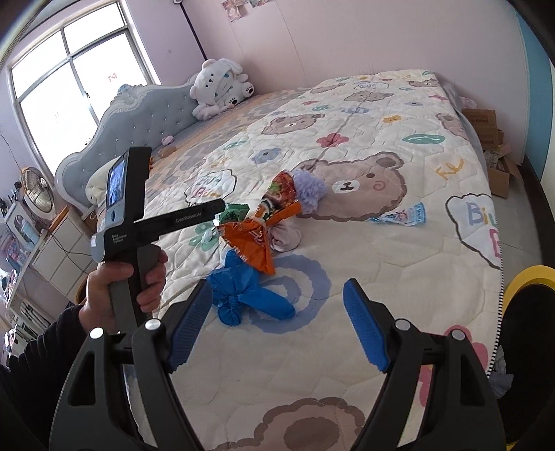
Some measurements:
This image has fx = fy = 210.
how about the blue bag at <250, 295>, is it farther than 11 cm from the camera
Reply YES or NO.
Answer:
YES.
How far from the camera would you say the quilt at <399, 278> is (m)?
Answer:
0.195 m.
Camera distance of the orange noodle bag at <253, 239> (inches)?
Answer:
10.1 in.
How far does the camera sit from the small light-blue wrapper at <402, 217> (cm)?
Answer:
24.6 cm.
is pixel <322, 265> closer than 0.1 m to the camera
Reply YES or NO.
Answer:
NO.
